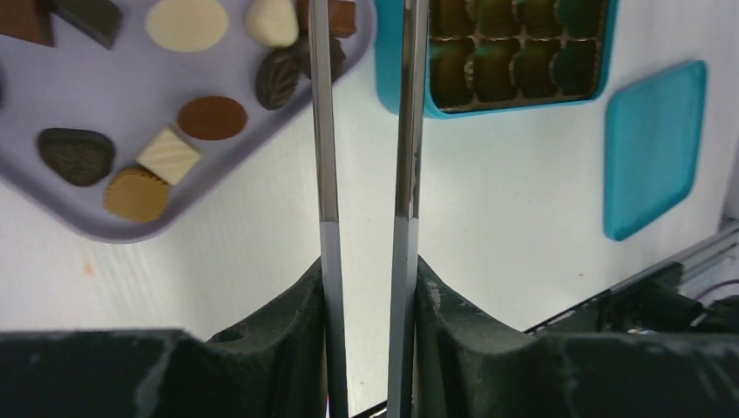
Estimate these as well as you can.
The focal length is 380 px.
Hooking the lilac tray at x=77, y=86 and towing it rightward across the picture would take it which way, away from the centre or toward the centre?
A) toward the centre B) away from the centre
A)
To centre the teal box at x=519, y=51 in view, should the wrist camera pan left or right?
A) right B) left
A)
